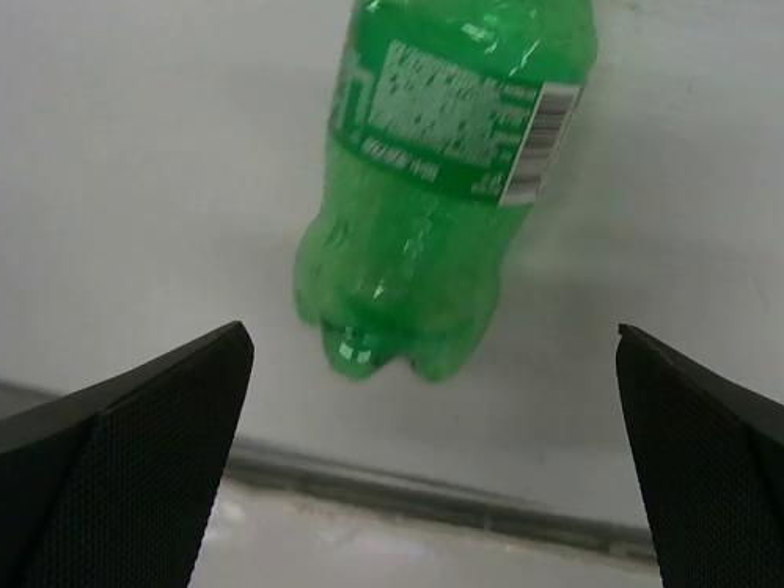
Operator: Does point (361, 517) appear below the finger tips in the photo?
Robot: yes
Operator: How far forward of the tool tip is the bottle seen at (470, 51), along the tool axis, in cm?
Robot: 3.9 centimetres
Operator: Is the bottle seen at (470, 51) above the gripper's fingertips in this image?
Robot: yes
